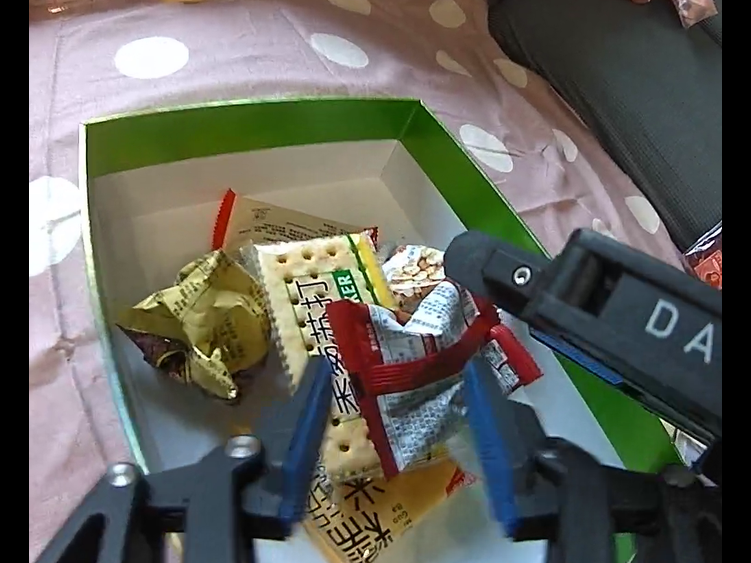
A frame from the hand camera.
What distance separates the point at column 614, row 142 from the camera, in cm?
57.2
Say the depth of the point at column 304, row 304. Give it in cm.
16.7
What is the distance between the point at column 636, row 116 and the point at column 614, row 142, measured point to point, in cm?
6.1
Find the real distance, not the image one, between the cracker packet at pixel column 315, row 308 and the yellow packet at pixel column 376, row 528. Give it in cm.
9.0
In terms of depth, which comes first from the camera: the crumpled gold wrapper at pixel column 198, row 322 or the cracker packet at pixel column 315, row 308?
crumpled gold wrapper
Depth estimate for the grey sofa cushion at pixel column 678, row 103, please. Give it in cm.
50.4
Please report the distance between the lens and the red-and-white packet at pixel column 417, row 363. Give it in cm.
14.5
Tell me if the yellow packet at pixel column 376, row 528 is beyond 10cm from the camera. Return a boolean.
true
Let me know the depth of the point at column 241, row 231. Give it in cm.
22.3
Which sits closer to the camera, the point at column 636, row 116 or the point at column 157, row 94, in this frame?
point at column 157, row 94
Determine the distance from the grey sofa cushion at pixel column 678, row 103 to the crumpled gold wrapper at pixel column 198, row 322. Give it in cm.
72.4
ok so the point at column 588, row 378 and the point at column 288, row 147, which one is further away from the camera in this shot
point at column 288, row 147
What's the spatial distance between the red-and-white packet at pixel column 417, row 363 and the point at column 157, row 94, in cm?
27.4
